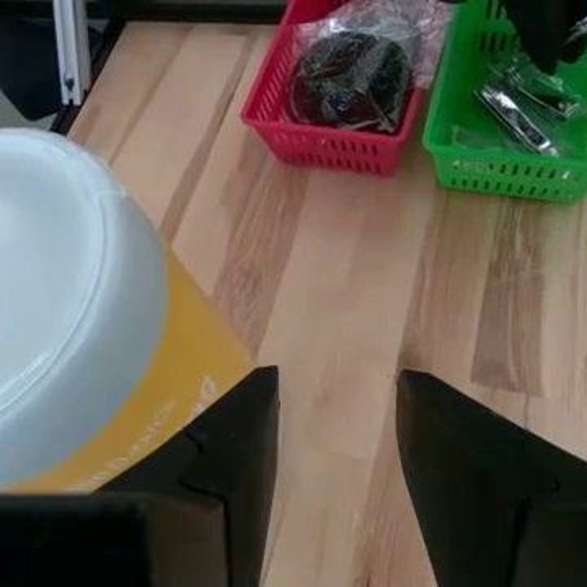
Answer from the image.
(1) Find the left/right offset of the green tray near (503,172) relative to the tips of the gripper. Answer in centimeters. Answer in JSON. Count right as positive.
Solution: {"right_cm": 12.2}
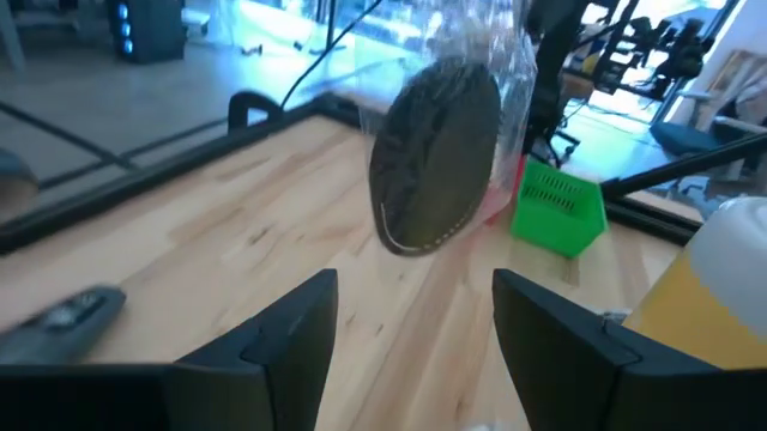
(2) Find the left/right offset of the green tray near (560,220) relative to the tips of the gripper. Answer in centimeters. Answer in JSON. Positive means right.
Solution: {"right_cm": 20.5}
